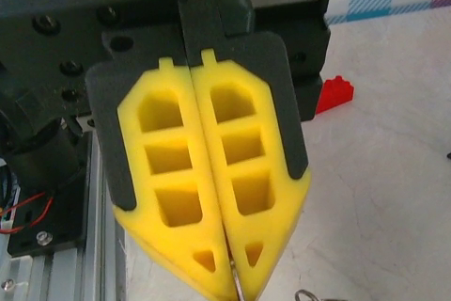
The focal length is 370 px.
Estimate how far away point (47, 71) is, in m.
0.108
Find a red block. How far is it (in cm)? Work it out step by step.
Pixel: (336, 90)
Edge pixels: (327, 79), (337, 106)
Size in pixels = sqrt((337 - 327)**2 + (106 - 79)**2) = 29 px
Actual size ~ 3.6 cm
Depth = focal length * actual size / size in pixels = 370 * 3.6 / 29 = 45.9 cm
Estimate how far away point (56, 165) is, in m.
0.366
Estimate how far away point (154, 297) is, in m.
0.313
